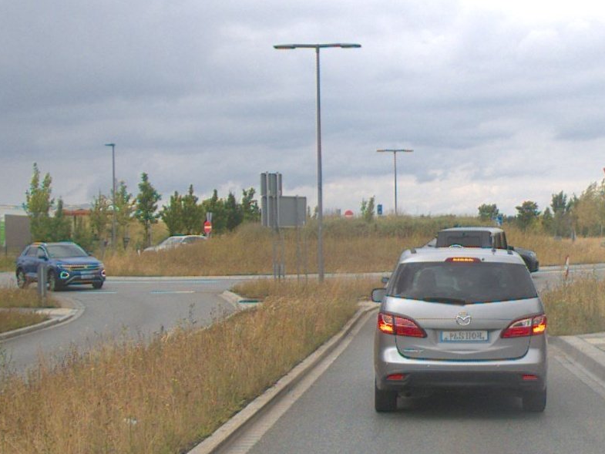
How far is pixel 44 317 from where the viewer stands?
3108cm

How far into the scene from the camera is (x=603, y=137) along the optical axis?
36.8 metres

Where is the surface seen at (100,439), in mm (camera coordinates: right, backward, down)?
(-1399, -8953, 1422)

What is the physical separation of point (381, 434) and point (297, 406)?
6.87 feet

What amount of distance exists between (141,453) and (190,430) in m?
1.26

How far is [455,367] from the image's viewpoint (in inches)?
456

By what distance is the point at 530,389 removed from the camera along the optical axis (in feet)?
38.2

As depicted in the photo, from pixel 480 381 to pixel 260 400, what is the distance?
7.99ft

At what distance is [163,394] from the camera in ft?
35.9

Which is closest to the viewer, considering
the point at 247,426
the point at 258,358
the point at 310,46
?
the point at 247,426

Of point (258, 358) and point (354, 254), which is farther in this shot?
point (354, 254)

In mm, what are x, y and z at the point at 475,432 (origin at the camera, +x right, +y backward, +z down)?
(1520, -10833, 1729)

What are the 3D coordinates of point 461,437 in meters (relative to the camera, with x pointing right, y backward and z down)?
(1.35, -10.55, 1.72)

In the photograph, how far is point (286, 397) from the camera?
45.1ft

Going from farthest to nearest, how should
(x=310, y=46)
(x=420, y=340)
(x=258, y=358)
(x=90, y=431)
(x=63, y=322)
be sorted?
(x=310, y=46), (x=63, y=322), (x=258, y=358), (x=420, y=340), (x=90, y=431)

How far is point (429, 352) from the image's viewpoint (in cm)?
1169

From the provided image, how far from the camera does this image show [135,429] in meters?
8.30

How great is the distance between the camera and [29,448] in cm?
749

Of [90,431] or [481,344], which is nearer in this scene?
[90,431]

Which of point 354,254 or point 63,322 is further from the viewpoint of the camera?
point 354,254

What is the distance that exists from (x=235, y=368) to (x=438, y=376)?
2.63 metres

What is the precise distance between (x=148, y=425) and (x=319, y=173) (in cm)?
2770

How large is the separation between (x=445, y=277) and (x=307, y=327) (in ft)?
27.2
